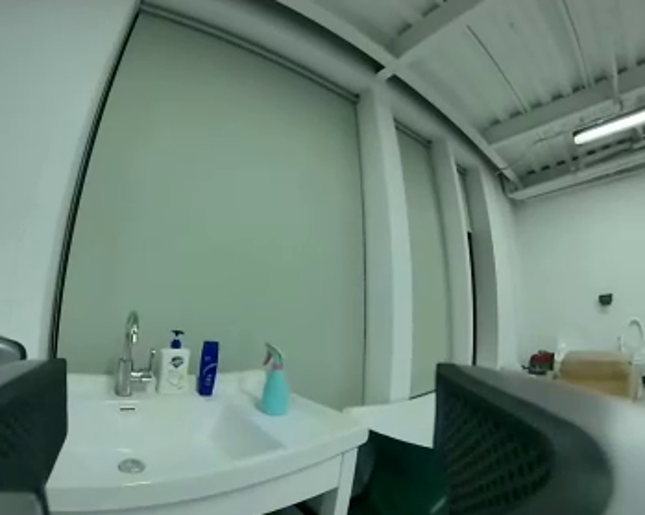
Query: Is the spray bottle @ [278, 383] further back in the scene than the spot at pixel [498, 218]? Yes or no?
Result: No.
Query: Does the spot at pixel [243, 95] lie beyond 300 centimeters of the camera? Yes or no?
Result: No.
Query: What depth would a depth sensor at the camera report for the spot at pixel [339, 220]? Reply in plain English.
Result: Along the camera's viewing axis, the spot at pixel [339, 220] is 162 centimeters out.
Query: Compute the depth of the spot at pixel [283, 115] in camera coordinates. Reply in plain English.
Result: The z-distance from the camera to the spot at pixel [283, 115] is 146 centimeters.
